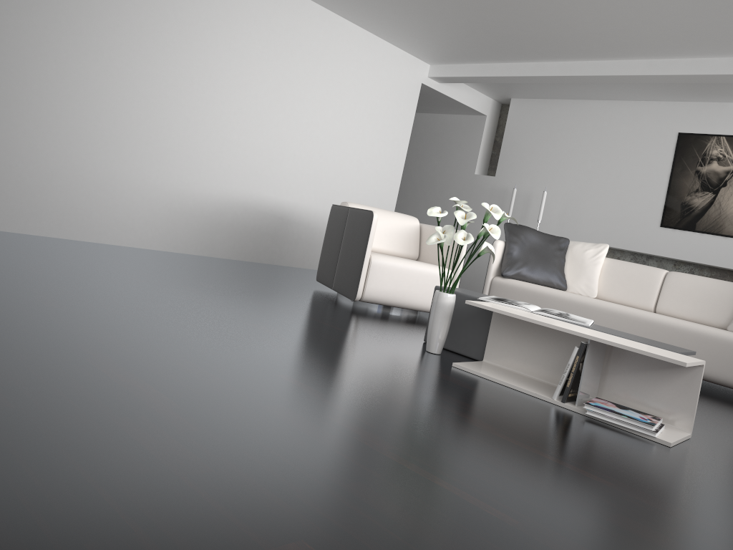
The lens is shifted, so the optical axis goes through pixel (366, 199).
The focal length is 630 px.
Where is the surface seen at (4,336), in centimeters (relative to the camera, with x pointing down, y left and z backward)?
(42, 111, -193)

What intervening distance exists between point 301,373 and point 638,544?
3.93ft

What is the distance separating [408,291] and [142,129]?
7.92 ft

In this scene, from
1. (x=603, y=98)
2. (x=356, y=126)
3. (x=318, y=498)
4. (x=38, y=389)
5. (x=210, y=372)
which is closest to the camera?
(x=318, y=498)

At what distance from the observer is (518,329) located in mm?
3072

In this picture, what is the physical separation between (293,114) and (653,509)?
4796 mm

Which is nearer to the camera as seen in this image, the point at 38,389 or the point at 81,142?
the point at 38,389

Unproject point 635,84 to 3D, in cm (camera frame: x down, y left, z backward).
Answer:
(-115, -271, -636)

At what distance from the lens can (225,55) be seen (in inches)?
210

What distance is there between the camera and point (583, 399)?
2.63 meters

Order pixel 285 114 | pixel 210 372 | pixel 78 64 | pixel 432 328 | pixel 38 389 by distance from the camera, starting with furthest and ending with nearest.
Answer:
pixel 285 114 → pixel 78 64 → pixel 432 328 → pixel 210 372 → pixel 38 389

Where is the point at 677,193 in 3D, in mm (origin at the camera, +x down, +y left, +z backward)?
(-58, -3187, -6459)

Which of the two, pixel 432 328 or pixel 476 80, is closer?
pixel 432 328

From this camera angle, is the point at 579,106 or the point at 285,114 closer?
the point at 285,114

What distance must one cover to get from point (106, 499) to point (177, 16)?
446 centimetres

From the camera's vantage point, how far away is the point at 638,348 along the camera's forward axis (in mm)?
2466

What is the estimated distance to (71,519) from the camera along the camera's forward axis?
1.03 m

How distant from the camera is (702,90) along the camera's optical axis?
20.0ft

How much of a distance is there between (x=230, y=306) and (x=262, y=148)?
8.69ft

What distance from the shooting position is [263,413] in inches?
68.3

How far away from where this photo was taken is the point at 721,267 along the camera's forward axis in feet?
20.1

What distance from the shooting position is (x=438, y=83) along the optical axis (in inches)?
291

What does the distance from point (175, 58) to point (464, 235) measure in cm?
312
